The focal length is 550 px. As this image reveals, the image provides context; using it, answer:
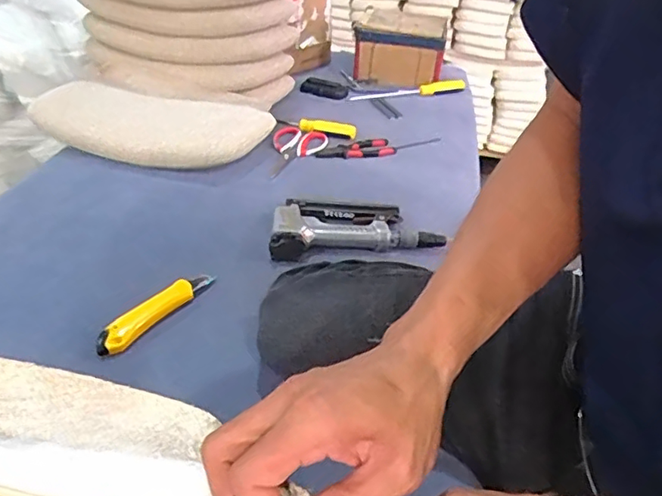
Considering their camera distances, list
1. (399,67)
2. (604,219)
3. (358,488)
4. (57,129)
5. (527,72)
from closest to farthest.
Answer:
(358,488)
(604,219)
(57,129)
(399,67)
(527,72)

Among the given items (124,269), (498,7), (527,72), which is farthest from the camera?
(527,72)

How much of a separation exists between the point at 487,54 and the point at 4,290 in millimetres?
2007

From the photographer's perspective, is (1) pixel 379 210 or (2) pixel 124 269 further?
(1) pixel 379 210

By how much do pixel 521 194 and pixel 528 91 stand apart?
228.1 centimetres

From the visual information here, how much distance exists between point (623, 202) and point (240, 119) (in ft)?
2.620

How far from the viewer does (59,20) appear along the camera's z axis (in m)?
1.553

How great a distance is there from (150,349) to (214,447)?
1.255 feet

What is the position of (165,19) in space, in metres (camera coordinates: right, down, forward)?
(-0.311, -0.430, 1.045)

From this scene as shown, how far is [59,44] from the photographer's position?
157.8cm

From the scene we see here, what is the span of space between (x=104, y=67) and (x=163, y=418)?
1013mm

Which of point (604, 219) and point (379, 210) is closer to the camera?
point (604, 219)

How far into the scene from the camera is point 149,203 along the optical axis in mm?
868

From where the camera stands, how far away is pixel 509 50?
2.212 metres

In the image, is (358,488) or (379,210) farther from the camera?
(379,210)

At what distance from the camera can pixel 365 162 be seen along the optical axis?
102.0 cm

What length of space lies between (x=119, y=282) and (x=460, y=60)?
186.2cm

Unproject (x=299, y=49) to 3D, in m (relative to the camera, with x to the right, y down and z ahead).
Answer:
(-0.075, -0.470, 1.310)

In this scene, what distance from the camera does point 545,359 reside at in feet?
1.595

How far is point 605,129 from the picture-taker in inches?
11.60

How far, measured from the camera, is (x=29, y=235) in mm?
786

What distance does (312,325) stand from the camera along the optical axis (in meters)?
0.536

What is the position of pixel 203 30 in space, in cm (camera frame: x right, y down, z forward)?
(-23.8, -40.7, 104.0)
